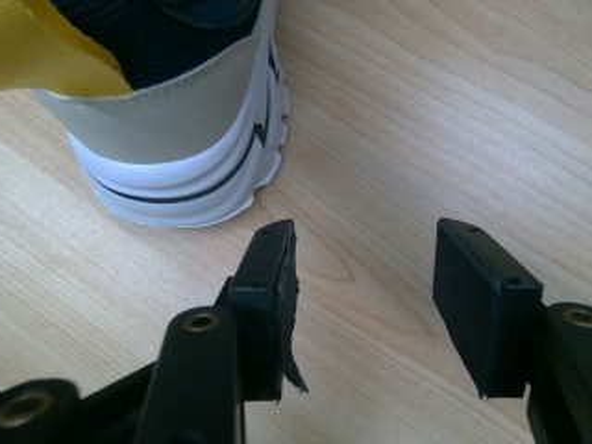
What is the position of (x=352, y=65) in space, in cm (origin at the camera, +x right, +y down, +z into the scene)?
(2.6, -7.0, 17.8)

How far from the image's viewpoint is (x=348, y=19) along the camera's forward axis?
180mm

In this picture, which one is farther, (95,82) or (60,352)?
(60,352)

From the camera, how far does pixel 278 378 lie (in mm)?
77

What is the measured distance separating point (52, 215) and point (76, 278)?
29 mm

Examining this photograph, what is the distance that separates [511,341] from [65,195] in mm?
180

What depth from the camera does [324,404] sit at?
0.16 meters

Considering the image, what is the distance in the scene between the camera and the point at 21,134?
186 mm

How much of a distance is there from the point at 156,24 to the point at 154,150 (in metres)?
0.04

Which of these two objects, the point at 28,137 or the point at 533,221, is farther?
the point at 28,137

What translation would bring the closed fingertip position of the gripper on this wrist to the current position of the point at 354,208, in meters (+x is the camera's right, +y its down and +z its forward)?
(0.006, -0.012, 0.060)

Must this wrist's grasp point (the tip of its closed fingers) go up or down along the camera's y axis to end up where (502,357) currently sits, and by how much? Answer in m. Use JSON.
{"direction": "down", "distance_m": 0.019}

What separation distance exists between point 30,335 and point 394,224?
159 millimetres

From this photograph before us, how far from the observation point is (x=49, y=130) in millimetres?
185

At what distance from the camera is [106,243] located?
17.8cm

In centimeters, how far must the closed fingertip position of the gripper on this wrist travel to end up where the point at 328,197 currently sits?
6.4

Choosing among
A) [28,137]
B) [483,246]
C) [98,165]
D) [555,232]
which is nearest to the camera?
[483,246]

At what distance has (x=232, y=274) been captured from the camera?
0.565 ft

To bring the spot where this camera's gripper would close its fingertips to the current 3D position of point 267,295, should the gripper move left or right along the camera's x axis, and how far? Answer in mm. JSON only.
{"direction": "left", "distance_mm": 24}

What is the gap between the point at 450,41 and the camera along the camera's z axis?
175 mm

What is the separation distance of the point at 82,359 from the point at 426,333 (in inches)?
5.61

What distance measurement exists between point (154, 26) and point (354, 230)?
0.11 m

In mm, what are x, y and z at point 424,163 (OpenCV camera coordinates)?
(56, -25, 171)

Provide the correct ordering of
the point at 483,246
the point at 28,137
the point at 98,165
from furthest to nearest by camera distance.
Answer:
1. the point at 28,137
2. the point at 98,165
3. the point at 483,246

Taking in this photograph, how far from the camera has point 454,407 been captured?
159 mm

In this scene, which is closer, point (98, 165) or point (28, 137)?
point (98, 165)

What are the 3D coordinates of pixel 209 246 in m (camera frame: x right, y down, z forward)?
(-0.036, 0.011, 0.174)
